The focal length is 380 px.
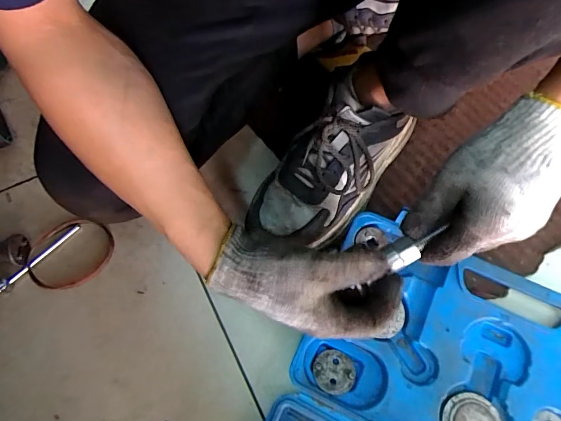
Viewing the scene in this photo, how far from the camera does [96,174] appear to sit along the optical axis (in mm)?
289

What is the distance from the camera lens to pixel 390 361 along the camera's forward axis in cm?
37.7

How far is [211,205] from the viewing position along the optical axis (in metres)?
0.304

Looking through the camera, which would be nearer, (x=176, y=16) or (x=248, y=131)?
(x=176, y=16)

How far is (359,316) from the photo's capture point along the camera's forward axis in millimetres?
307

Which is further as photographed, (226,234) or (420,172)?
(420,172)

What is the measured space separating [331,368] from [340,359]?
1.2 cm

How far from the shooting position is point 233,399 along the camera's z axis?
374 mm

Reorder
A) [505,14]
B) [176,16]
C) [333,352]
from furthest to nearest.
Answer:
[333,352]
[176,16]
[505,14]

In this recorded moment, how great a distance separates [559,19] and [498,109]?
1.177 feet

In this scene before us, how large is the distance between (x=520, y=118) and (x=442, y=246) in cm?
11.0

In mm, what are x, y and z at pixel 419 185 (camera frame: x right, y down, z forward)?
(168, -30, 477)

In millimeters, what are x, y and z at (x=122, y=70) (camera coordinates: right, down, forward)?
(-122, -107, 286)

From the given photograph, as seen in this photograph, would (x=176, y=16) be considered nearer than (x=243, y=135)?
Yes

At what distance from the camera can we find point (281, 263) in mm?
285

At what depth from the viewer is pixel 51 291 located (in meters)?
0.404

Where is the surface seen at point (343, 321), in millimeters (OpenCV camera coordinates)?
(48, 86, 302)

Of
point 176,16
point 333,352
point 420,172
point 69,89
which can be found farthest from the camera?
point 420,172

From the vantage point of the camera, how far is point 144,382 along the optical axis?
37.4 centimetres

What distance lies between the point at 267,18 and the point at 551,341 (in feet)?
1.370

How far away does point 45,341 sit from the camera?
0.383 m

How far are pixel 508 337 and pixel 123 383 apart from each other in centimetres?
38.8

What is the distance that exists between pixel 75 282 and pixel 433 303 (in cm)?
37.4
